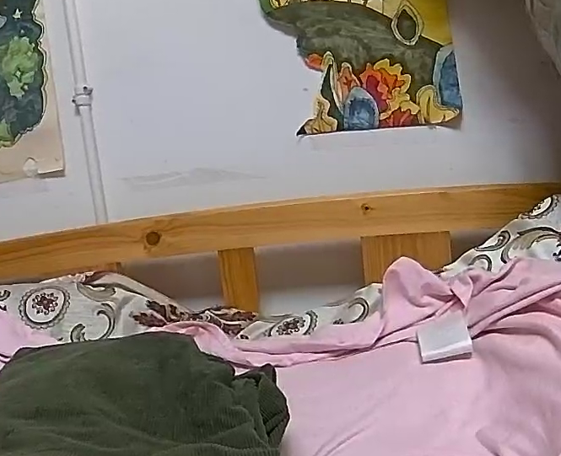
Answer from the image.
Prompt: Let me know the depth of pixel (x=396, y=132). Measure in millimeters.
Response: 877 mm.

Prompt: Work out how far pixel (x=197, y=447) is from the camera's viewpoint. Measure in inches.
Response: 14.0 in.

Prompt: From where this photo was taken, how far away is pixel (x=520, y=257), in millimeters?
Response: 643 mm.

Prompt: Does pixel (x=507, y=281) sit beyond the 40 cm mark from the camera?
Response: Yes.

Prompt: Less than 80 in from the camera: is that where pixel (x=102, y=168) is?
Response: Yes.

